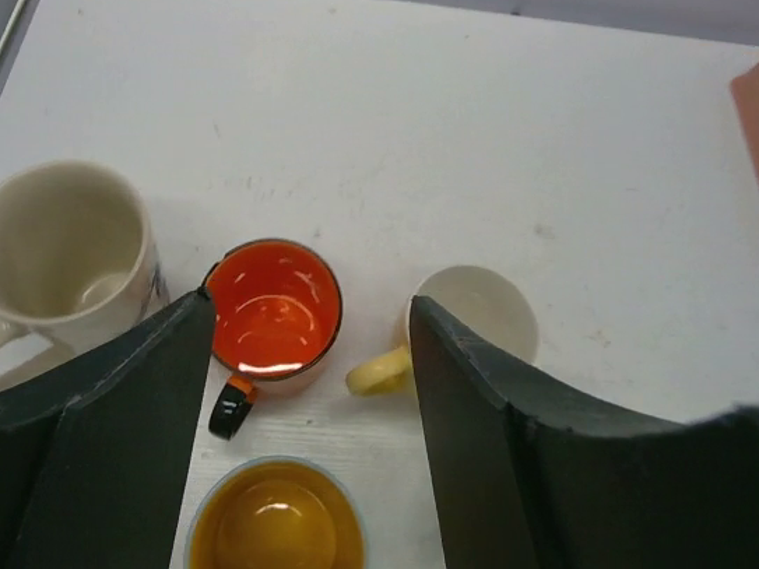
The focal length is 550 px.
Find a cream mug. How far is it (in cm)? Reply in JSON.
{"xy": [477, 295], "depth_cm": 34.7}
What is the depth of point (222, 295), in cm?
36.0
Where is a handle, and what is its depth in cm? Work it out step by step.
Location: (232, 407)
Endpoints: (218, 436), (246, 380)
Span in the image = √((246 − 218)² + (436 − 380)²) = 63 px
Physical span ≈ 3.5 cm
Depth = focal length × physical span / span in the image = 550 × 3.5 / 63 = 30.6 cm
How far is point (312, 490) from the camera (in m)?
0.334
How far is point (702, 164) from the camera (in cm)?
51.3
